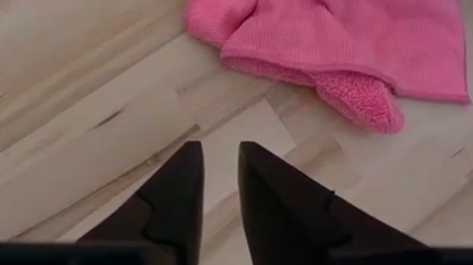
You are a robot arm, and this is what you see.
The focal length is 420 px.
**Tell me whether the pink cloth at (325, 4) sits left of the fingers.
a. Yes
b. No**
b

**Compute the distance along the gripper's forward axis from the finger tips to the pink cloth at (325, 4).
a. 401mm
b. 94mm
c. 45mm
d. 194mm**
d

